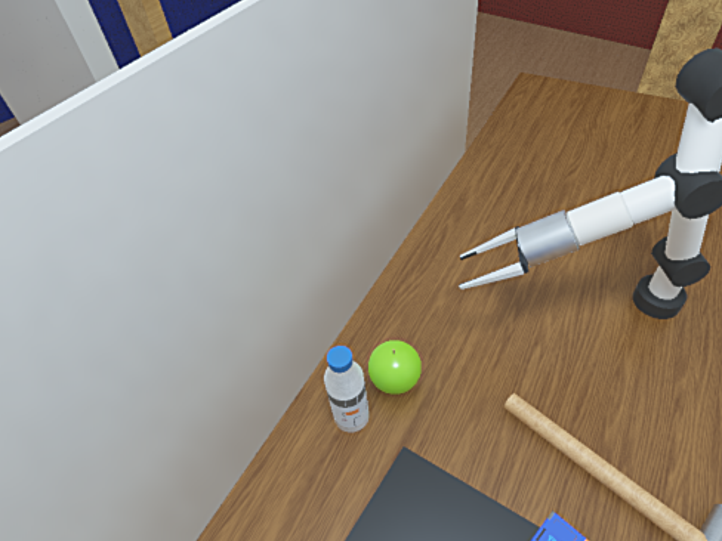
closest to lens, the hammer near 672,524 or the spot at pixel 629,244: The hammer near 672,524.
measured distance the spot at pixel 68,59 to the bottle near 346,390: 105 cm.
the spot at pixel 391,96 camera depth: 102 cm.
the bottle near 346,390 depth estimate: 60 cm.
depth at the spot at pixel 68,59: 115 cm.
